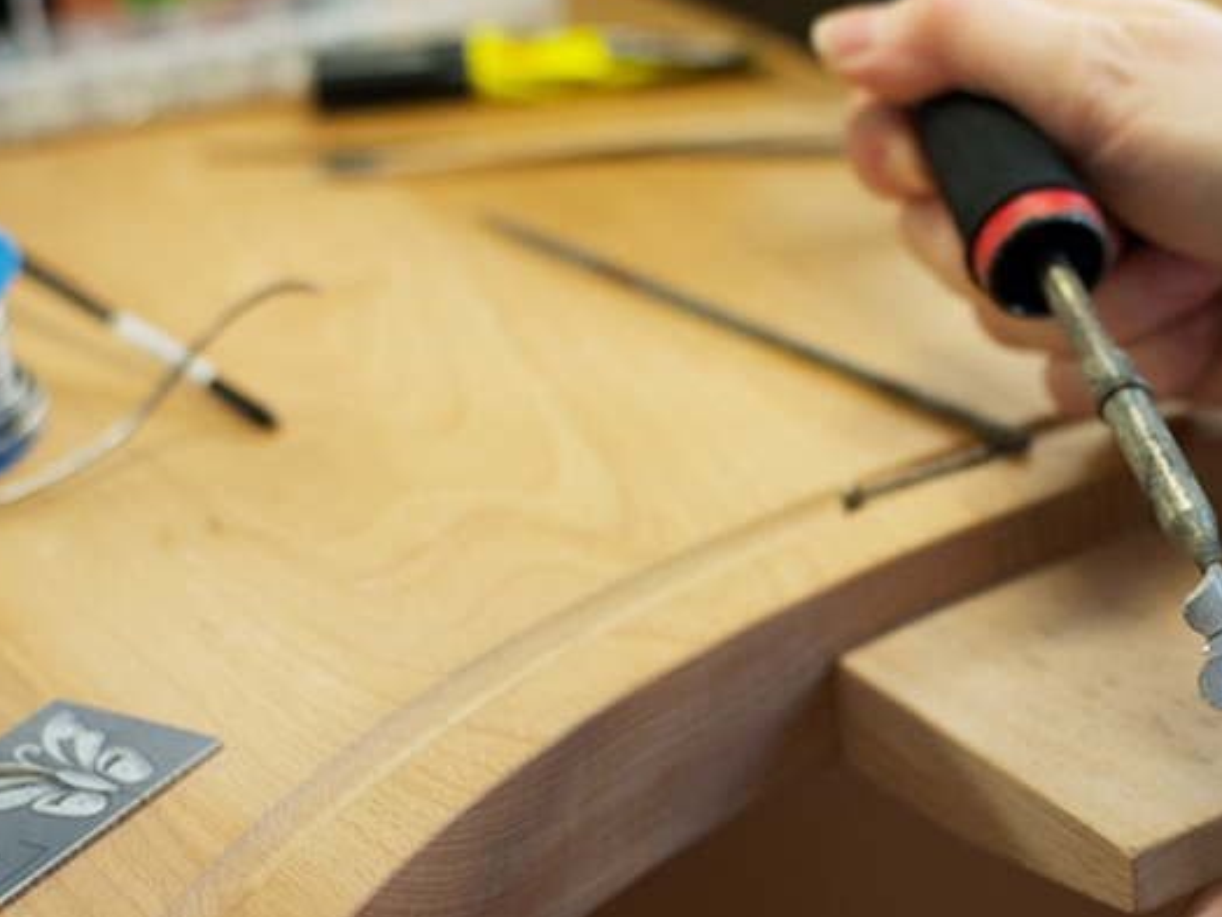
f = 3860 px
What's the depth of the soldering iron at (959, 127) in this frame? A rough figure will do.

74 centimeters

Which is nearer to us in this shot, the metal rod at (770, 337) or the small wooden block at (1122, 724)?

the small wooden block

